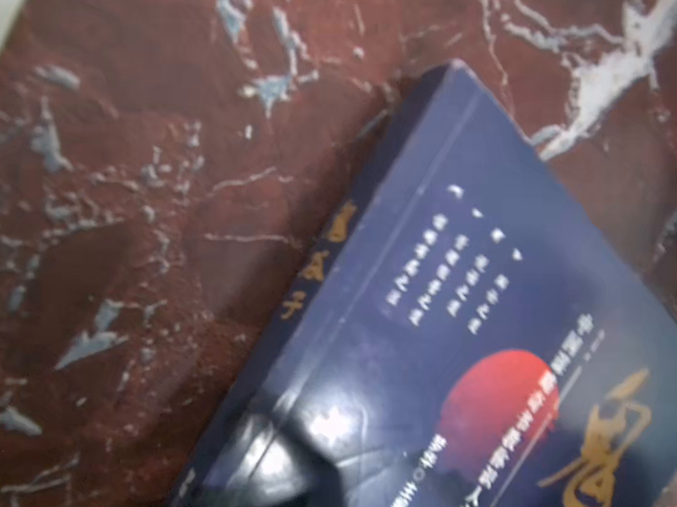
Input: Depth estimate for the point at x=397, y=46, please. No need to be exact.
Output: 11 cm
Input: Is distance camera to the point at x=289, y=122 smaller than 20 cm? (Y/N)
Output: Y
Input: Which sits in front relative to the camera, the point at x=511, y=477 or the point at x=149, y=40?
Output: the point at x=149, y=40
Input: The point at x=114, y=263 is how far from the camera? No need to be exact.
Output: 8 cm
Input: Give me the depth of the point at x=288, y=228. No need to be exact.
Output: 10 cm
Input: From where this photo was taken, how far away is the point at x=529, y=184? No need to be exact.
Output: 11 cm
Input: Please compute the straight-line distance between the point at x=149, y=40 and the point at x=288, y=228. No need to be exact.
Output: 4 cm
